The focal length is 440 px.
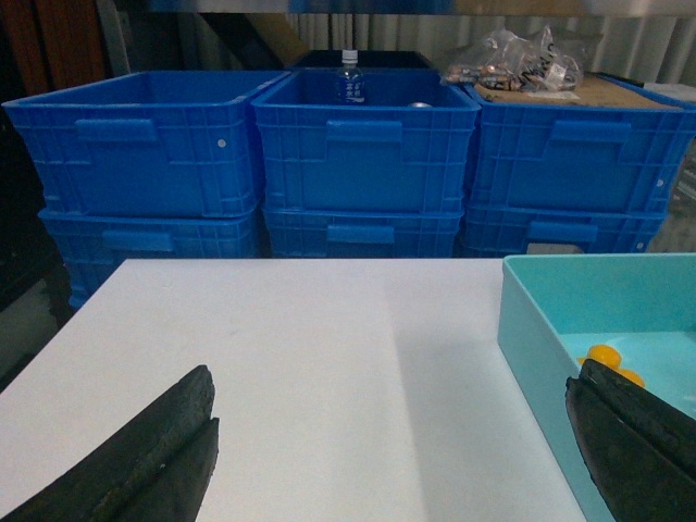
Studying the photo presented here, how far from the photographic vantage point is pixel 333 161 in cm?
62.9

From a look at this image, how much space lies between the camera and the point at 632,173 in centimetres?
66.1

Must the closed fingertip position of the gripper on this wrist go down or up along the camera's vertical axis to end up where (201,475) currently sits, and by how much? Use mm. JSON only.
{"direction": "down", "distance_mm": 21}

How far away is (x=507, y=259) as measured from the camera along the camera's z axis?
1.467 feet

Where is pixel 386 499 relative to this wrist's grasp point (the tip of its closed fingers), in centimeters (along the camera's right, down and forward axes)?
(1.2, 14.7, 23.6)

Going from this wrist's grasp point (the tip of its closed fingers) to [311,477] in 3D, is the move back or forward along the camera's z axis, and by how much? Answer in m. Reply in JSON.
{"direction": "forward", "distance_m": 0.250}

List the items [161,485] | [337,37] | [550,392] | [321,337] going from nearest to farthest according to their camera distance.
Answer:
[161,485]
[550,392]
[321,337]
[337,37]

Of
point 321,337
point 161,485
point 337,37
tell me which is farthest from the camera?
point 337,37

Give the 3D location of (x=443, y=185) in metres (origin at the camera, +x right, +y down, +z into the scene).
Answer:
(0.122, -0.131, 0.649)

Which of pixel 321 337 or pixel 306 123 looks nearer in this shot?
pixel 321 337

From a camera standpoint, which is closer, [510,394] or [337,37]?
[510,394]

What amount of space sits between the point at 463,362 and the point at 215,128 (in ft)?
1.383

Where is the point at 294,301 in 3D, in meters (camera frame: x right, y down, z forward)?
(-0.082, 0.034, 0.561)

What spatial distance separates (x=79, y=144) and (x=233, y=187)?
0.205 metres

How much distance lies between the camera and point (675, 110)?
0.616 m

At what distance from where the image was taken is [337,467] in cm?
35.9

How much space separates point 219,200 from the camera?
62.2cm

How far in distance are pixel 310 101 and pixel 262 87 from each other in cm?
28.6

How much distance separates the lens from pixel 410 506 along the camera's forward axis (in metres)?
0.331

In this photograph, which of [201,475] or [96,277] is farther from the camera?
[96,277]

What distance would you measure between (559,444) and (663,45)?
7.265 ft

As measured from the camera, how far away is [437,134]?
60.6 centimetres

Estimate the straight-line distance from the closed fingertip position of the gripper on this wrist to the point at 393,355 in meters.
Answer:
0.382

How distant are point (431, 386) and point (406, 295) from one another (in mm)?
161

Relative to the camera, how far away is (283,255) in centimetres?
71.4

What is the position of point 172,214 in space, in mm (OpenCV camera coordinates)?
(-268, -87, 638)

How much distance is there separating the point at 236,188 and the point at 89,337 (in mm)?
261
